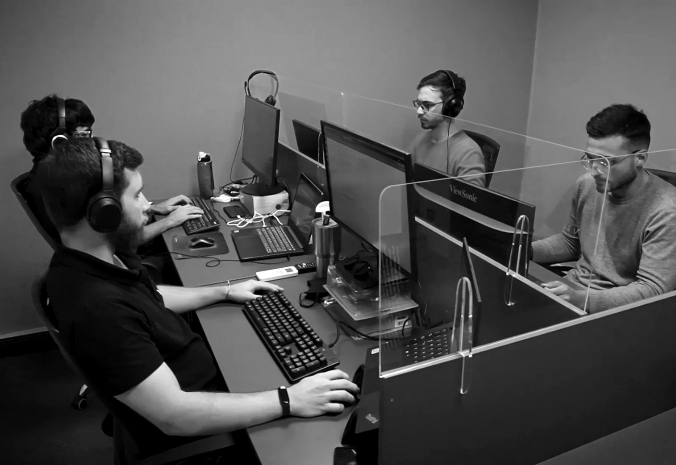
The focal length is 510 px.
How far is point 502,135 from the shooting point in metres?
2.55

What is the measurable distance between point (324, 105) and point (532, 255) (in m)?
1.70

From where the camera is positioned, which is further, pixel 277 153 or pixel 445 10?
pixel 445 10

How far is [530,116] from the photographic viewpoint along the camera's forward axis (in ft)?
11.7

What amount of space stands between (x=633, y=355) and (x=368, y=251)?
79 cm

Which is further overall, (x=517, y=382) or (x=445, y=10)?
(x=445, y=10)

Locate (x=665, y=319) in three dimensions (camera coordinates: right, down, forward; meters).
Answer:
(0.67, 0.18, 1.04)

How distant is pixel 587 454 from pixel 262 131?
1803 mm

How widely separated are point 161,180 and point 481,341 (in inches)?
89.2

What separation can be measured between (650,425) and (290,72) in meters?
2.37

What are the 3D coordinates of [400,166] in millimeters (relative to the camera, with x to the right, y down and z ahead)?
(156, -164, 1273)

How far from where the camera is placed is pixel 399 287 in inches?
49.1

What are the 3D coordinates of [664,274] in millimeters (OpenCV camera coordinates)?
(958, 123, 1500)

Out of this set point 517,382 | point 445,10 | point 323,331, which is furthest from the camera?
point 445,10

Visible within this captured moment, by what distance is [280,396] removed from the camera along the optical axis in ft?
3.77

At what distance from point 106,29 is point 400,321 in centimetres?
209

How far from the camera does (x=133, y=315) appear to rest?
1144 mm

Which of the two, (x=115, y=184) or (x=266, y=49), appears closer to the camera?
(x=115, y=184)

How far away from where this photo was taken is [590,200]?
1.71 metres

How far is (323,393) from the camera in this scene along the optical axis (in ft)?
3.83

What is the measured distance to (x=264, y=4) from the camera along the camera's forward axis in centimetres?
267

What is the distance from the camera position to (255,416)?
112cm

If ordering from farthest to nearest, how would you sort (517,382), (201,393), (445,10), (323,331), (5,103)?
(445,10), (5,103), (323,331), (201,393), (517,382)
